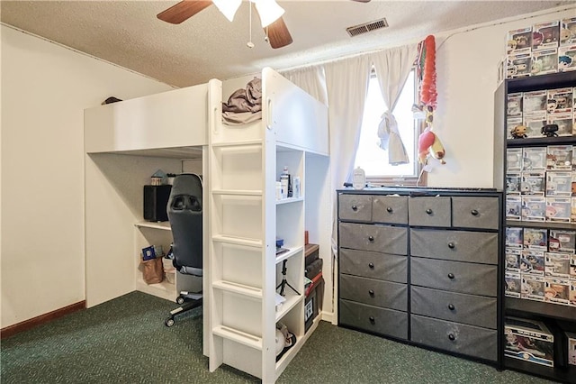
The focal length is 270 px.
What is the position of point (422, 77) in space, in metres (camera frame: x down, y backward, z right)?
(-0.91, -2.18, 1.07)

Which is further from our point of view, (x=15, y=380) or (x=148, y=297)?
(x=148, y=297)

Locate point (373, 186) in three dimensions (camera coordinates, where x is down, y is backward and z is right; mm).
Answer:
(-53, -2455, 772)

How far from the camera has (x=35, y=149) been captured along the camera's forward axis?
2.36 meters

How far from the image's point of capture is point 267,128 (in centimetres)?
163

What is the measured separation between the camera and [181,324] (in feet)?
7.98

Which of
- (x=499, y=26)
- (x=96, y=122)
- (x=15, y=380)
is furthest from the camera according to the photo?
(x=96, y=122)

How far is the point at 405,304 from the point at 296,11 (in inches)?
91.1

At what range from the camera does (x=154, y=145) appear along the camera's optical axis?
87.7 inches

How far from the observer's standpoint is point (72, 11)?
2016 millimetres

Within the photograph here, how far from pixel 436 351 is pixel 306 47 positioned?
2.68 m

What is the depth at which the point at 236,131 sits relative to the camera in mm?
1796

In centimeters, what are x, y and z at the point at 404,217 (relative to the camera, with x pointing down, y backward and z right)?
(20, -208, 89)

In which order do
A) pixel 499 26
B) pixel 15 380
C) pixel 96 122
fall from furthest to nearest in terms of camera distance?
pixel 96 122 > pixel 499 26 > pixel 15 380

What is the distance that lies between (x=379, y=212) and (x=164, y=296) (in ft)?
8.01

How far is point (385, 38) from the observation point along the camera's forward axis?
2289mm

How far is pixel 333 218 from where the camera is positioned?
2.48m

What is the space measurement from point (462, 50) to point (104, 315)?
3.89 metres

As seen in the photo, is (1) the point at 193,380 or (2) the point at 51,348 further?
(2) the point at 51,348

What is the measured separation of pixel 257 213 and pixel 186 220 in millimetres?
837

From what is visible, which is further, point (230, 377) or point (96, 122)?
point (96, 122)

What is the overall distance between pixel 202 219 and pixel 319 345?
1368mm

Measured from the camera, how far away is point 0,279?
2203mm
